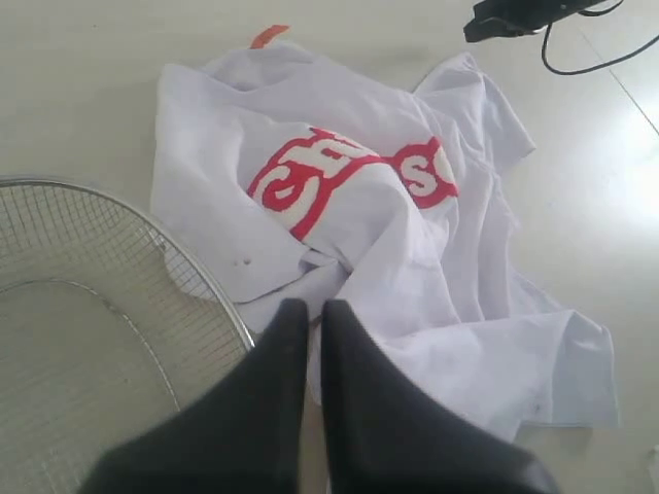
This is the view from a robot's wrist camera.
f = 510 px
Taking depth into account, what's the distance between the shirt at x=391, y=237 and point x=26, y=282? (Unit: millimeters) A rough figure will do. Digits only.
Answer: 266
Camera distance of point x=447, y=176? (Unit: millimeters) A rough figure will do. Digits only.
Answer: 528
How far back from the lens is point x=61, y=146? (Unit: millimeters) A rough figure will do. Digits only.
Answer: 412
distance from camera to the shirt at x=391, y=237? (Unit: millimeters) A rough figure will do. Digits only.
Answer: 399
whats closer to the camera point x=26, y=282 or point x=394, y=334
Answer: point x=26, y=282
